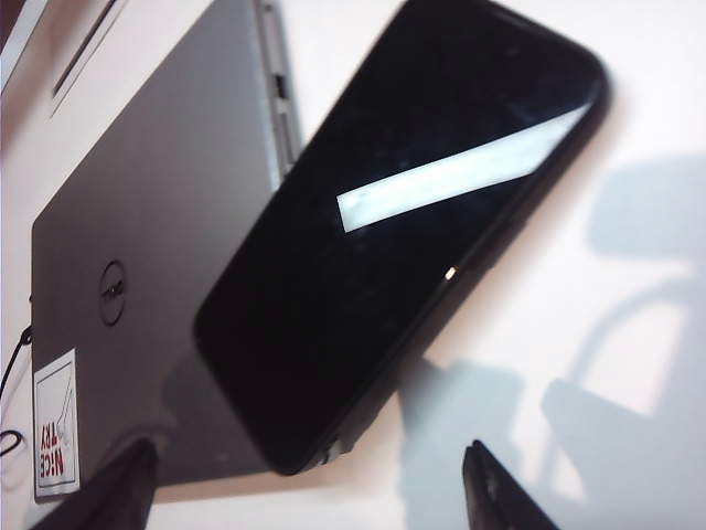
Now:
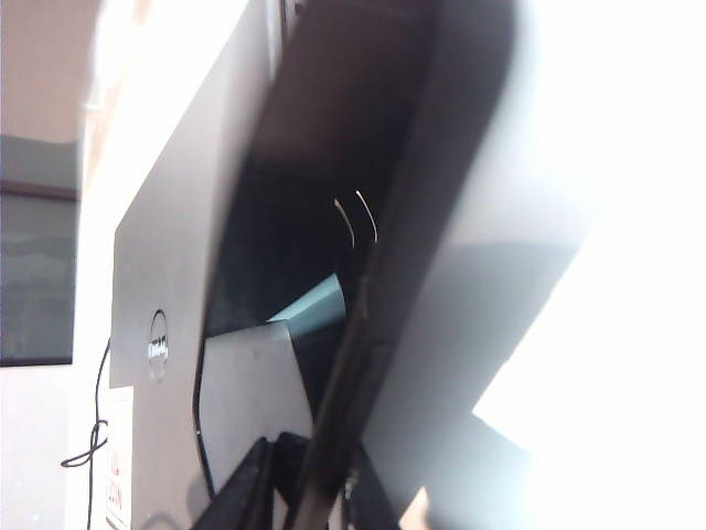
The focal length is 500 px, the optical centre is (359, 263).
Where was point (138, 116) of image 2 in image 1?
[78, 121]
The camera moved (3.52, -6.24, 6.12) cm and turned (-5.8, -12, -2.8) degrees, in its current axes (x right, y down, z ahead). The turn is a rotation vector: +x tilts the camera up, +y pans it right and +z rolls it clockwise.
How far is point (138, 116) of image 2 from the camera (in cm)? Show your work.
Same point in image 1: (78, 121)
Lens distortion: small
Corrected for the turn = (78, 121) rotated by (5.8, 12, 2.8) degrees = (204, 69)
Disparity in x = 204 - 138 = 66 px
Pixels from centre = 204 - 359 = -155 px
Depth = (focal length * move right - pixels from centre * move ahead) / disparity = (500 * 3.52 - (-155) * 6.12) / 66 = (1760 - (-948.6)) / 66 = 2708.6 / 66 = 41.0 cm
